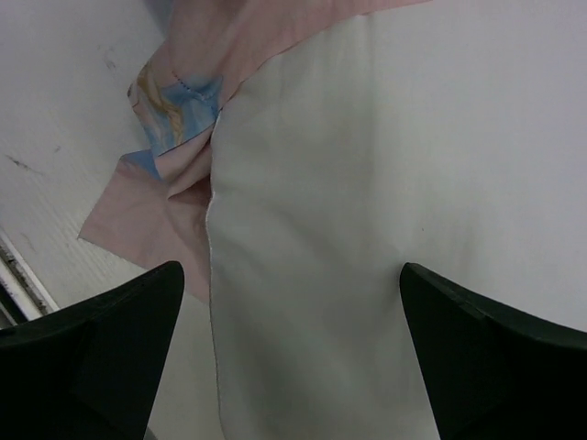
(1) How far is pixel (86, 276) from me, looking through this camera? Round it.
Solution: It's 12 inches away.
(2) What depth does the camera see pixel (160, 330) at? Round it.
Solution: It's roughly 5 inches from the lens.
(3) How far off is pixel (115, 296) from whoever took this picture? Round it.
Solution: The camera is 4 inches from pixel (115, 296).
